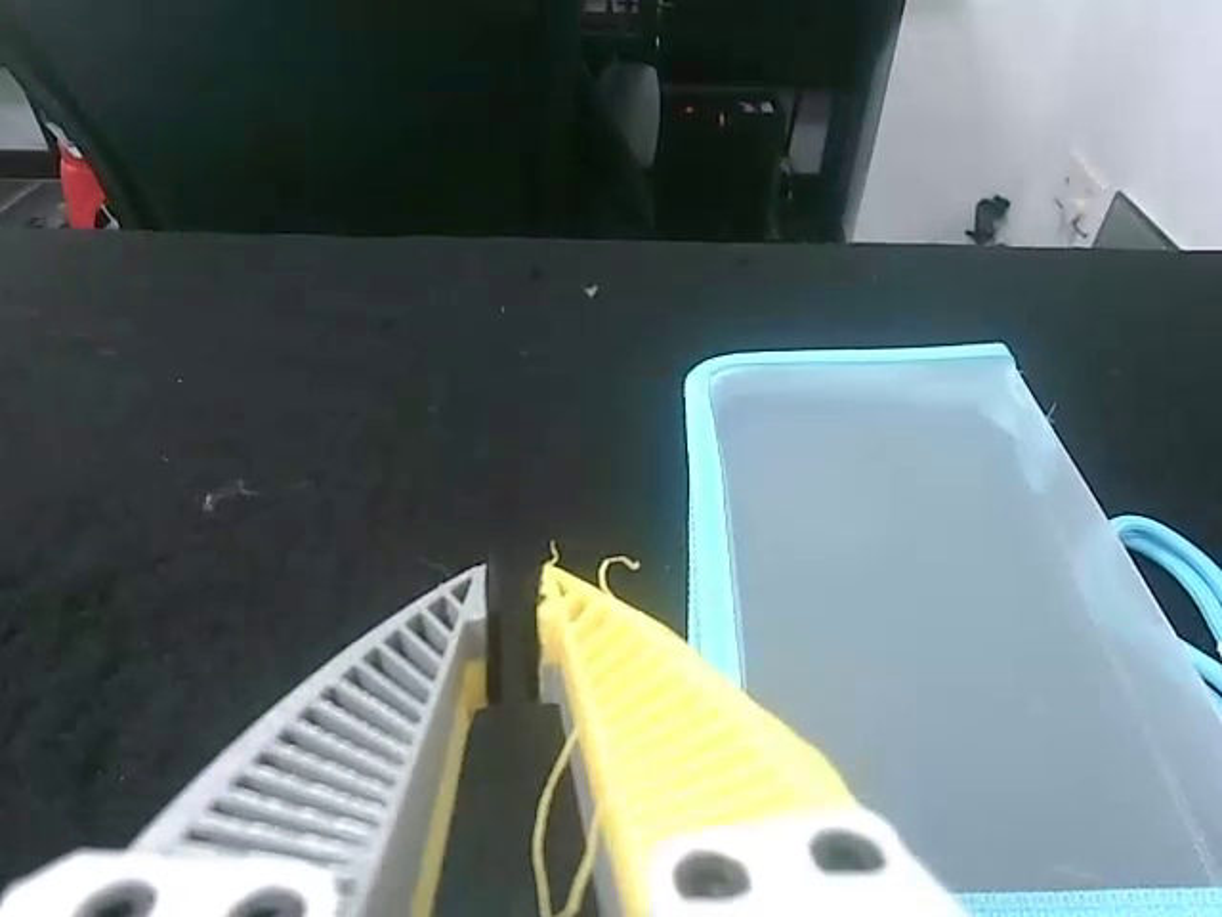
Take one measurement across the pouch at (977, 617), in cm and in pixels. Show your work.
True size ≈ 14.2 cm
Edge pixels: (688, 622), (1163, 615)
Size in pixels = √((1163 - 688)² + (622 - 615)²) = 475 px
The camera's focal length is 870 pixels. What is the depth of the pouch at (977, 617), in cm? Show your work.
Depth = focal length · true size / size in pixels = 870 · 14.2 / 475 = 26.0 cm
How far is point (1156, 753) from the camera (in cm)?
21.8
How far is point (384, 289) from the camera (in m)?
0.41
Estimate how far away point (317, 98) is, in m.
0.63
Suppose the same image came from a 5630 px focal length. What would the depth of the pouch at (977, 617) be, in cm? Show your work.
Depth = focal length · true size / size in pixels = 5630 · 14.2 / 475 = 168.3 cm
